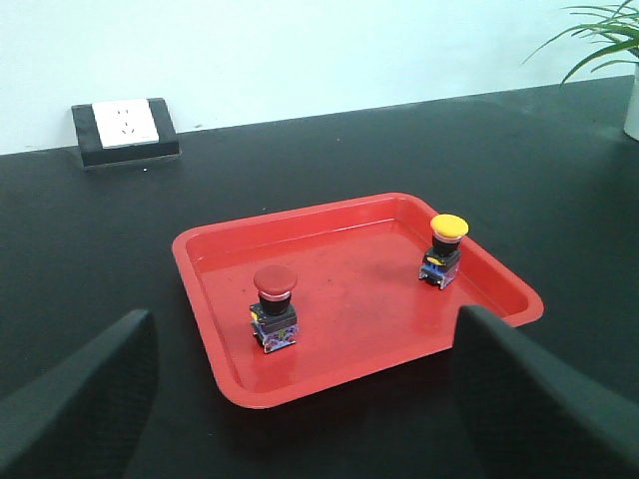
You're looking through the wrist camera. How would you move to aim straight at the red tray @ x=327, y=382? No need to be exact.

2 centimetres to the right and 20 centimetres down

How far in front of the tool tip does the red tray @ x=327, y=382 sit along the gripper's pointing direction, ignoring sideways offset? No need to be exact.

22 centimetres

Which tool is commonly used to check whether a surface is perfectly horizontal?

A spirit level

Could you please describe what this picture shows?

A red tray holding two small dark objects with round tops, one red and one yellow, rests on a black surface, with a power outlet block and part of a plant behind it and dark blurred gripper fingers in the foreground.

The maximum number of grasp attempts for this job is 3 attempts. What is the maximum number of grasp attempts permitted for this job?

The maximum is 3 attempts.

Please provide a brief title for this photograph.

Two Stamped Pieces in a Red Tray

